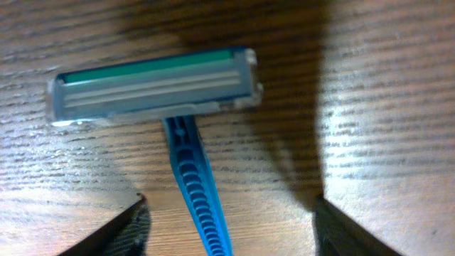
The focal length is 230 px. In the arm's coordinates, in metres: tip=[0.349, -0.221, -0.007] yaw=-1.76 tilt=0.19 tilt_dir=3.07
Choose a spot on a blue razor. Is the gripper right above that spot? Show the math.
Blue razor: pixel (169, 88)
Where the gripper would land: (224, 211)
Offset right in the image ≈ -0.011 m
Offset up in the image ≈ 0.063 m
Image right, in the arm's axes = (cos(yaw), sin(yaw)) = (cos(-1.76), sin(-1.76)) = (-0.188, -0.982)
Image up, in the arm's axes = (-sin(yaw), cos(yaw)) = (0.982, -0.188)
Move = offset right × image right + offset up × image up = -0.011 × (-0.188, -0.982) + 0.063 × (0.982, -0.188) = (0.064, -0.001) m
Goal = tip + move = (0.349, -0.221) + (0.064, -0.001) = (0.413, -0.222) m
Distance to move = √(0.064² + (-0.001)²) = 0.064 m
Lined up (within 0.02 m)? 0.064 ≥ 0.02, so no
